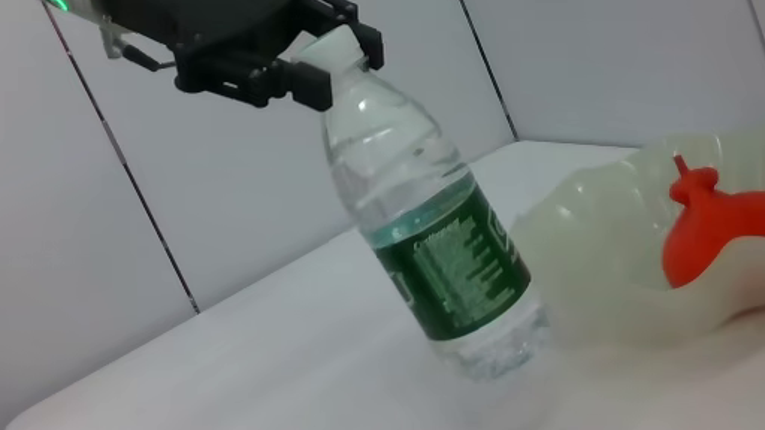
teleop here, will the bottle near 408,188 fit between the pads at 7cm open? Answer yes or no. yes
